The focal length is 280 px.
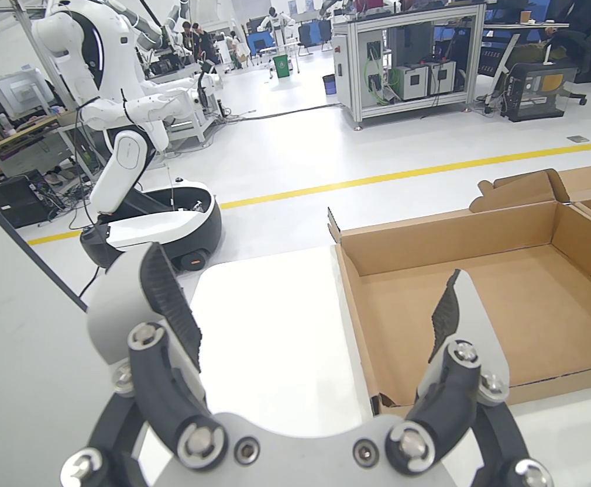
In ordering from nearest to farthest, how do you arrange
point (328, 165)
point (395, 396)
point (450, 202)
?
point (395, 396) < point (450, 202) < point (328, 165)

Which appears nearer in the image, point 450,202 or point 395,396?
point 395,396

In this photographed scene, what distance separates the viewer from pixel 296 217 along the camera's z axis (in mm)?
1906

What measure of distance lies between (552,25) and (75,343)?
3.783 metres

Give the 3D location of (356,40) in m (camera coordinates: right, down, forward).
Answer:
(0.526, -1.753, 2.412)

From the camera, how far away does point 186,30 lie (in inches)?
152.08

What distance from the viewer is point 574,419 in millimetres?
214

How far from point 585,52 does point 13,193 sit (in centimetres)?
579.0

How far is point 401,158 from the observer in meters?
2.260

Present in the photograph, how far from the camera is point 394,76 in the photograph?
2792mm

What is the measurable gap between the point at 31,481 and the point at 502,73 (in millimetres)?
3970

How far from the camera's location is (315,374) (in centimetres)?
31.3

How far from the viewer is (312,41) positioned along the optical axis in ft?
19.014

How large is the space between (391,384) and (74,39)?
1.440m

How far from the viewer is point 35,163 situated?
3.145m

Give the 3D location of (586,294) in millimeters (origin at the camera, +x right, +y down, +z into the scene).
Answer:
(356, 62, 306)

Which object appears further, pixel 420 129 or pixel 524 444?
pixel 420 129

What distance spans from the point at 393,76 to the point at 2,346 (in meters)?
3.331

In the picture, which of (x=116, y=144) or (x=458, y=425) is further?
(x=116, y=144)

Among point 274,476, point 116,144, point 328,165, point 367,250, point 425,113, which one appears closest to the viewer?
point 274,476

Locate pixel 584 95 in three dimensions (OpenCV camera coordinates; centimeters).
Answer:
(285.2, -148.0, 249.4)

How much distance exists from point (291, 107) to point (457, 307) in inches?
172.06

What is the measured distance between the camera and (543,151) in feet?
6.473
